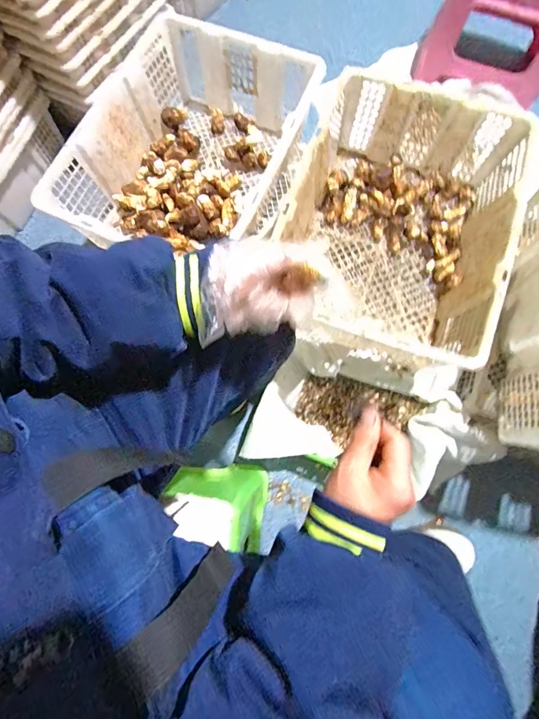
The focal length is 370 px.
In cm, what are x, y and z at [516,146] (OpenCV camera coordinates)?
(41.7, -36.1, 60.1)

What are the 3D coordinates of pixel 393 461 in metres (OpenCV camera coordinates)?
(0.101, 0.082, 0.303)

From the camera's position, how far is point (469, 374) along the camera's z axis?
0.69 metres

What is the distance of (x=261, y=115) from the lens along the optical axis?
0.77 metres

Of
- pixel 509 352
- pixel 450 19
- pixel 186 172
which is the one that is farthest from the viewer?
pixel 450 19

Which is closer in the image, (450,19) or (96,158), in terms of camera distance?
(96,158)

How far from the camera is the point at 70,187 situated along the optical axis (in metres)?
0.65

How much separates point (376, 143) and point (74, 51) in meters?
0.65

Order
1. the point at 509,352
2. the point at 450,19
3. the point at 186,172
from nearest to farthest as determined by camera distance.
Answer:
the point at 509,352
the point at 186,172
the point at 450,19

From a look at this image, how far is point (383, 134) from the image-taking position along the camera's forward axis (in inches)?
27.60

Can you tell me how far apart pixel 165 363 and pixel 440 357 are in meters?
0.36

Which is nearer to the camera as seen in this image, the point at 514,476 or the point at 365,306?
the point at 365,306

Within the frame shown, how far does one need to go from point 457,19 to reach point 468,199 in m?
0.51

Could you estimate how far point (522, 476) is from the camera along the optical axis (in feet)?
2.57

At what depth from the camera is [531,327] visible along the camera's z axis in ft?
1.83

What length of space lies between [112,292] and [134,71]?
64.1 cm

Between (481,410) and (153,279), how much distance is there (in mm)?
597

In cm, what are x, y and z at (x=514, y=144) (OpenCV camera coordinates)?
(41.9, -37.0, 60.9)

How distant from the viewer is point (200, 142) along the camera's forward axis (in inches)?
30.23

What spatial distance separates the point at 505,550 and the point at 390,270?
1.860ft

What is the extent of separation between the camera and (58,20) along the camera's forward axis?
26.36 inches

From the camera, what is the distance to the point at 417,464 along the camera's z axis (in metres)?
0.68

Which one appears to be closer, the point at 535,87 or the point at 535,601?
the point at 535,601
